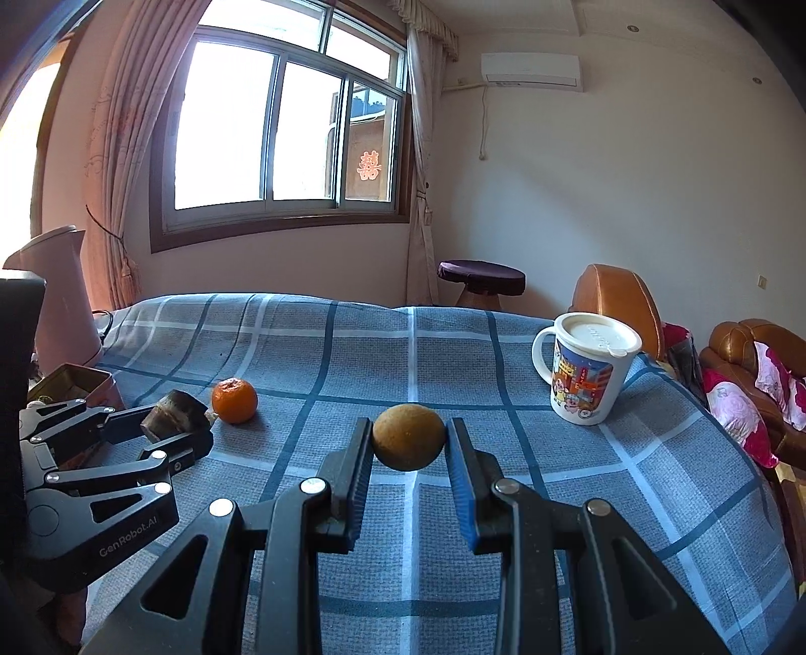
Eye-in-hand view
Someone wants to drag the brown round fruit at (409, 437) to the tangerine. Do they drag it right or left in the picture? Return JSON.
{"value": "left"}
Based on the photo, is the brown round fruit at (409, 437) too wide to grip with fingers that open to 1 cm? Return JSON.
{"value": true}
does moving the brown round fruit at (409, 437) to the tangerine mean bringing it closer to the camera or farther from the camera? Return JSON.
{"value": "farther"}
